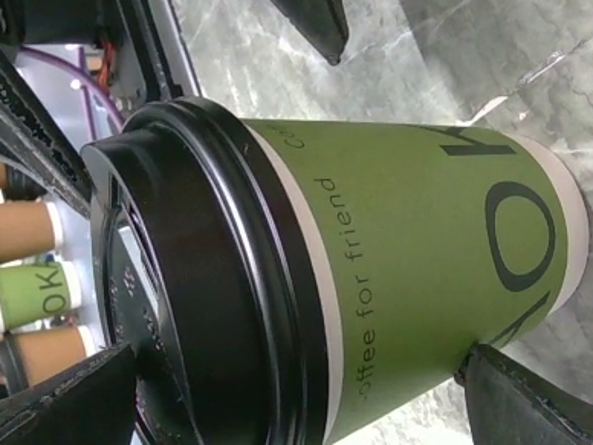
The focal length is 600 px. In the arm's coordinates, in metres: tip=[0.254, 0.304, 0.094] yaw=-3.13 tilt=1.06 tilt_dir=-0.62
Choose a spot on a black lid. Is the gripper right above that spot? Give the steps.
Black lid: pixel (205, 279)
Going straight down, the gripper lands at: (301, 357)
Offset right in the image: about 0.022 m (measured parallel to the ground, though from here the point appears left of the landing spot)
Offset up in the image: about 0.033 m
Image right, in the arm's axes = (cos(yaw), sin(yaw)) = (cos(-3.13), sin(-3.13)) = (-1.000, -0.012)
Image up, in the arm's axes = (-sin(yaw), cos(yaw)) = (0.012, -1.000)
Move = offset right * image right + offset up * image up = 0.022 * (-1.000, -0.012) + 0.033 * (0.012, -1.000) = (-0.022, -0.033) m
Target = tip + move = (0.254, 0.304) + (-0.022, -0.033) = (0.232, 0.271) m
Length of the move = sqrt((-0.022)^2 + (-0.033)^2) = 0.040 m
Lined up (within 0.02 m)? 0.040 >= 0.02, so no
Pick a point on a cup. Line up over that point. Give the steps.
Cup: pixel (300, 274)
Going straight down, the gripper lands at: (301, 357)
Offset right in the image: about 0.028 m
Offset up in the image: about 0.033 m
Image right, in the arm's axes = (cos(yaw), sin(yaw)) = (cos(-3.13), sin(-3.13)) = (-1.000, -0.012)
Image up, in the arm's axes = (-sin(yaw), cos(yaw)) = (0.012, -1.000)
Move = offset right * image right + offset up * image up = 0.028 * (-1.000, -0.012) + 0.033 * (0.012, -1.000) = (-0.028, -0.033) m
Target = tip + move = (0.254, 0.304) + (-0.028, -0.033) = (0.226, 0.271) m
Length of the move = sqrt((-0.028)^2 + (-0.033)^2) = 0.043 m
Lined up to begin with (within 0.02 m)? 0.043 >= 0.02, so no
